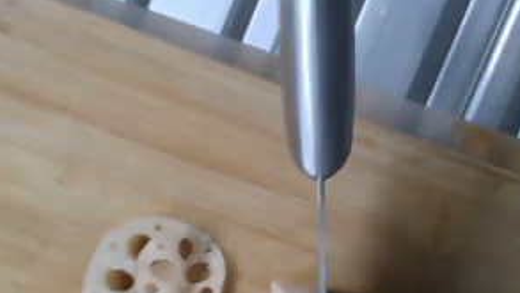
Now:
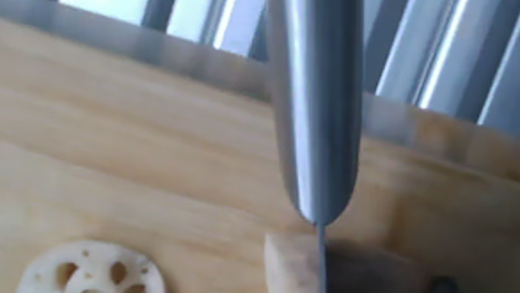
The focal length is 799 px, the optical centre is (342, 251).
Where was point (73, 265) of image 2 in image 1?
[146, 237]
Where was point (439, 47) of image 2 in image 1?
[485, 67]
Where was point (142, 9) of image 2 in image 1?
[223, 21]
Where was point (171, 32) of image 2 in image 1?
[246, 42]
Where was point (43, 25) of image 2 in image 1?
[135, 25]
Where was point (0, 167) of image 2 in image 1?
[83, 148]
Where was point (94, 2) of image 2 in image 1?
[179, 11]
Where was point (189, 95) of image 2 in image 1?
[262, 91]
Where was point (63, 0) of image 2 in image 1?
[152, 8]
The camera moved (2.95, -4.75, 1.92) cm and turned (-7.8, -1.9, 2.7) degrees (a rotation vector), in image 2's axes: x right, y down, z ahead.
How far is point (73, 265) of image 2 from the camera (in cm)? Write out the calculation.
Same point in image 1: (146, 237)
Lens distortion: small
Without the rotation = (146, 237) rotated by (7.8, 1.9, -2.7) degrees = (169, 137)
Shift in y = 137 - 265 = -128 px
Pixels from centre = 137 - 251 = -114 px
Depth = (focal length · move down - pixels from centre · move ahead) / shift = (799 · (-4.75) - (-114) · 1.92) / (-128) = (-3795.25 - (-218.88)) / (-128) = -3576.37 / (-128) = 27.9 cm
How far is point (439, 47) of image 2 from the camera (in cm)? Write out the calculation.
Same point in image 1: (485, 67)
Lens distortion: small
Without the rotation = (485, 67) rotated by (7.8, 1.9, -2.7) degrees = (507, -61)
Shift in y = -61 - 47 = -108 px
Pixels from centre = -61 - 251 = -312 px
Depth = (focal length · move down - pixels from centre · move ahead) / shift = (799 · (-4.75) - (-312) · 1.92) / (-108) = (-3795.25 - (-599.04)) / (-108) = -3196.21 / (-108) = 29.6 cm
